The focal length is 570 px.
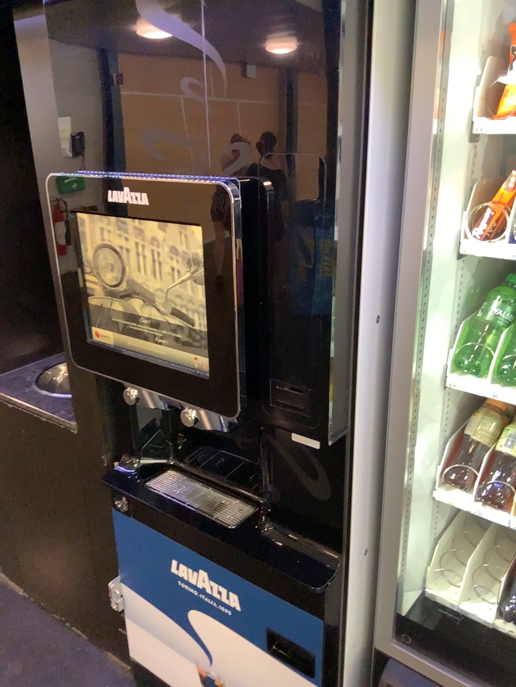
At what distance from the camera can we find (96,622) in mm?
1838

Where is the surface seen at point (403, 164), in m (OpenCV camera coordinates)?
(0.24, -0.28, 0.93)

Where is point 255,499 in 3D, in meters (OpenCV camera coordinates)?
(0.00, 0.36, 1.27)

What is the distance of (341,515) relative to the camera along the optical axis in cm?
111

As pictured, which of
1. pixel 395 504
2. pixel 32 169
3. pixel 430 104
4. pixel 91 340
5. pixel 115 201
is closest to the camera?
pixel 430 104

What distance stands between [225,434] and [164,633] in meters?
0.68

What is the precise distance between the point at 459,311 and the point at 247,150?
0.57 metres

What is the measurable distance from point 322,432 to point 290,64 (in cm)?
59

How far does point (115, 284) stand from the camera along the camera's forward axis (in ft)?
3.79

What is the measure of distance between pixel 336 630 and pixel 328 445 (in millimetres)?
470

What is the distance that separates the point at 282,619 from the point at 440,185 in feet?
3.01

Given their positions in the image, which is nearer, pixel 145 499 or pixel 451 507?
pixel 451 507

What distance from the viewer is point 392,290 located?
3.36 feet

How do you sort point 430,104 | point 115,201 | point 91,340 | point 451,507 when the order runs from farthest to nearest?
1. point 451,507
2. point 91,340
3. point 115,201
4. point 430,104

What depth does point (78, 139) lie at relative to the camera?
1.16 m

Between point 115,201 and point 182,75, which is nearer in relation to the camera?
point 182,75

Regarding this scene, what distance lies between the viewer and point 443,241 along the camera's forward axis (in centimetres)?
106

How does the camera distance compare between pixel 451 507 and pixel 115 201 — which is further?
pixel 451 507

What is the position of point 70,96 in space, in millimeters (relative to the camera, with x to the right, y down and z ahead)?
(-372, -477, 1140)

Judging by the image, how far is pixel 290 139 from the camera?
33.9 inches

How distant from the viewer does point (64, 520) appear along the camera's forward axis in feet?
5.72

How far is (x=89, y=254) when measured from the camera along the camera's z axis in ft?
3.85

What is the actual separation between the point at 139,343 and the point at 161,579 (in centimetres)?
65
